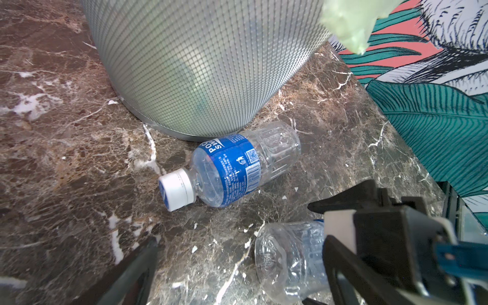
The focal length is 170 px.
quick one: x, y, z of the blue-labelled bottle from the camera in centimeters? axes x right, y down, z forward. (-0.4, 1.3, 15.6)
